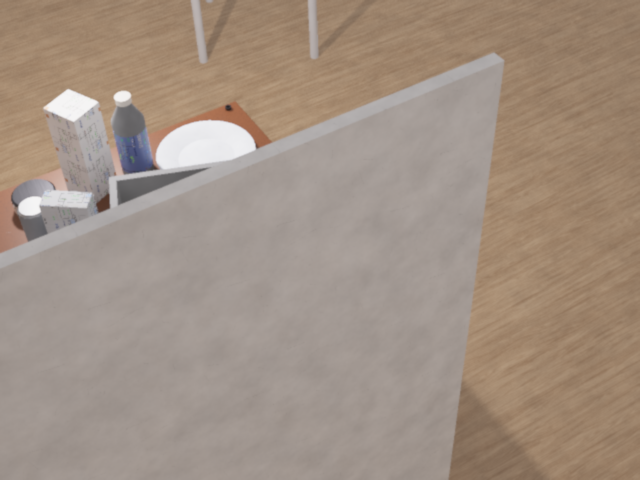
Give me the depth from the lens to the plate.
6.4 ft
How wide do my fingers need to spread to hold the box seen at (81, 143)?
0.3 ft
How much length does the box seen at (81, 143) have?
0.7 ft
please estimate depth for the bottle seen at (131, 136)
5.9 ft
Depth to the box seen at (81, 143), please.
5.7 ft
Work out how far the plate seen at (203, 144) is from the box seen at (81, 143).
0.9 ft
